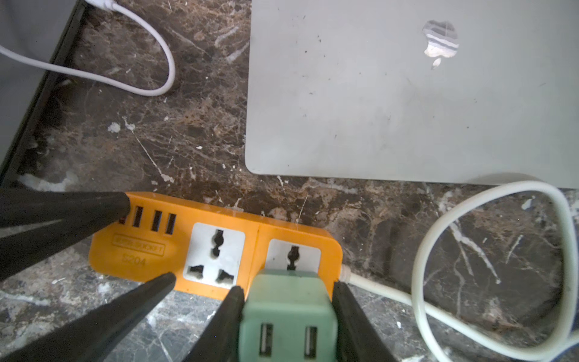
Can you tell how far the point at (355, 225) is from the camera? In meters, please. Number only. 0.168
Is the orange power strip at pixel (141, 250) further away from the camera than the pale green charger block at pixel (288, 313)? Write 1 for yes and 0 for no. 1
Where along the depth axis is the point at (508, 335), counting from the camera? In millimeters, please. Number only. 171
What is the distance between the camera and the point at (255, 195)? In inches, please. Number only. 6.5
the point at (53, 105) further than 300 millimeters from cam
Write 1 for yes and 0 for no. 0
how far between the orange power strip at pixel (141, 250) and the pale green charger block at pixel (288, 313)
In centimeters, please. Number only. 9.9
